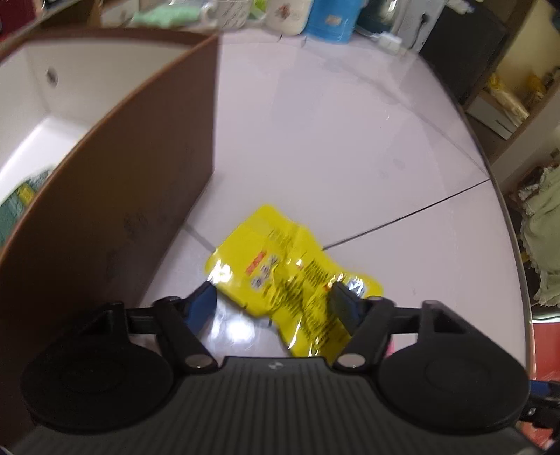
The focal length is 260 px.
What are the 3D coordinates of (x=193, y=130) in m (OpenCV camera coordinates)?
(-0.046, -0.052, 0.135)

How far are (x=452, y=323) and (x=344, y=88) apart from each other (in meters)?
0.343

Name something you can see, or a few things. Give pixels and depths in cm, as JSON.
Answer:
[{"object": "yellow snack packet", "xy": [287, 265], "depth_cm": 15.7}, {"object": "brown box", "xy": [116, 195], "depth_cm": 8.8}]

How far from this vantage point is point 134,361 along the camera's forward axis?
53mm

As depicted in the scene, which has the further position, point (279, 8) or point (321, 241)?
point (279, 8)

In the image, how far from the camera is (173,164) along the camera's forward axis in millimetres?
129

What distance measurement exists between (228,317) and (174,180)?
9.2cm

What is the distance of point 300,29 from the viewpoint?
1.266 ft

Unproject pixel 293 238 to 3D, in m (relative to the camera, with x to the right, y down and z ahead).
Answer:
(0.012, 0.010, 0.167)

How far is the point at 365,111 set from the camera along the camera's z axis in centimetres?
30.7

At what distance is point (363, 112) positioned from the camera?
30.4 cm

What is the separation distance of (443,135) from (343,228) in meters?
0.282

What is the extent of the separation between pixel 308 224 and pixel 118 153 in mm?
154

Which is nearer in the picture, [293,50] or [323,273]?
[323,273]

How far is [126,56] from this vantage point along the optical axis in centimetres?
12.6

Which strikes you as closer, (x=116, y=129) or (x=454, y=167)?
(x=116, y=129)

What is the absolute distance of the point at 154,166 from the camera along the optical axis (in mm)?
110

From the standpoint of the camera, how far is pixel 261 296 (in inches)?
5.87
